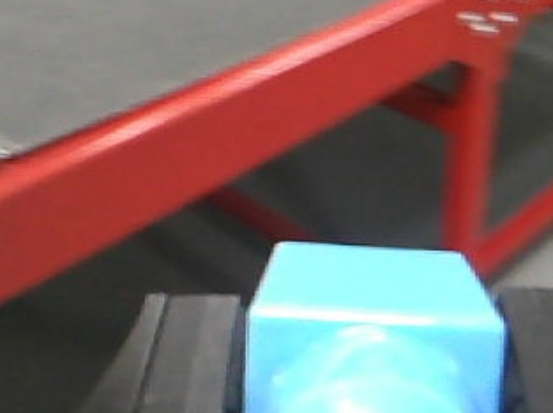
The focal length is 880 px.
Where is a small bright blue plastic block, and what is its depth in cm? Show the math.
Position in the image: (375, 343)
Edges: (244, 395), (498, 408)
Apparent size = sqrt((498 - 244)^2 + (408 - 395)^2) = 254 px
Physical size ≈ 3.0 cm
Depth = focal length * physical size / apparent size = 880 * 3.0 / 254 = 10.4 cm
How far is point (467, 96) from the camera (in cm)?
113.0
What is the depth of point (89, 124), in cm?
74.9
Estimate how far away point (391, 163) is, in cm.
215.9
